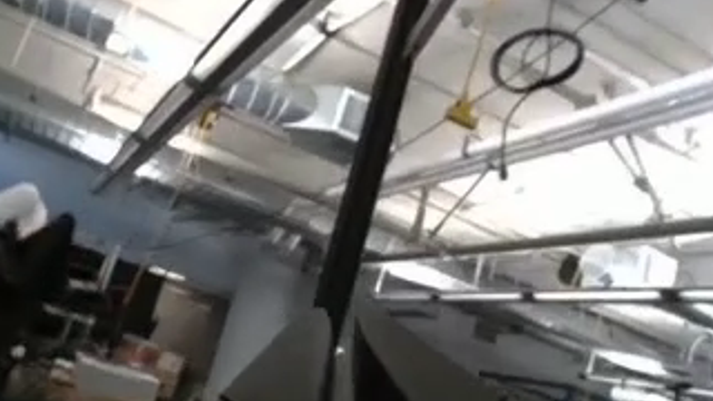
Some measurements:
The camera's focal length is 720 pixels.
1. Along the viewing direction, how far away is the surface at (56,134)?
4.48 m
2. Between the surface at (373,165) and the surface at (665,123), how far is it?
2.73 m
3. Give the depth of the surface at (529,230) relative to the camera.
4.98 m
